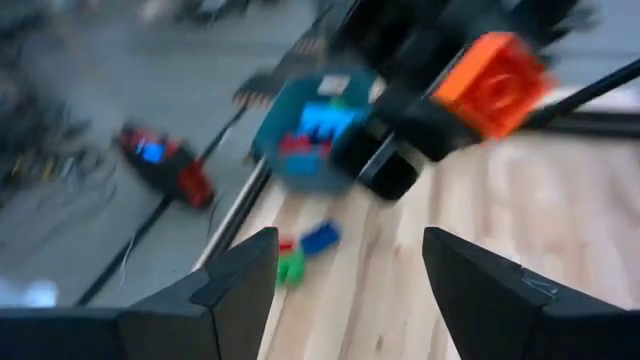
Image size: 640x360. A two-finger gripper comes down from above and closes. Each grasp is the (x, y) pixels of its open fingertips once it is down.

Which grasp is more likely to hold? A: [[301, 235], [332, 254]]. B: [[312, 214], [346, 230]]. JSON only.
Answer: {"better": "A", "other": "slips"}

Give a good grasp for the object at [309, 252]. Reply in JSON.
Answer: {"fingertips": [[286, 237], [327, 259]]}

